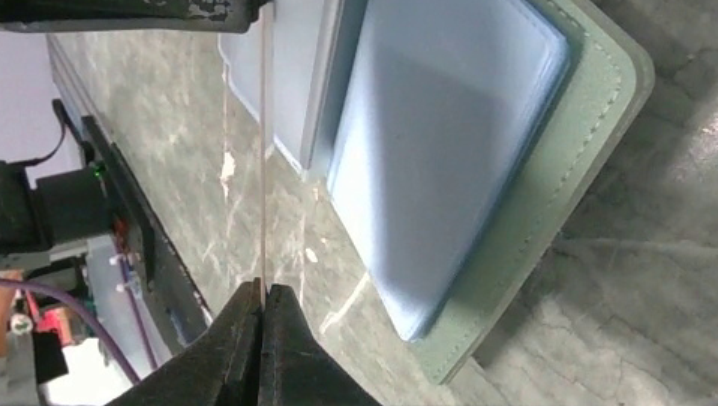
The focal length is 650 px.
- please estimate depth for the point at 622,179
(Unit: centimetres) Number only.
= 12.5
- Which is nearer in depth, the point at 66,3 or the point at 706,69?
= point at 706,69
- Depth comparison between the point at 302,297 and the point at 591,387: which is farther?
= point at 302,297
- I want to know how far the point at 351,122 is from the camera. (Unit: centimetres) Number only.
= 18.0
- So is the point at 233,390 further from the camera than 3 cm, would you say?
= yes
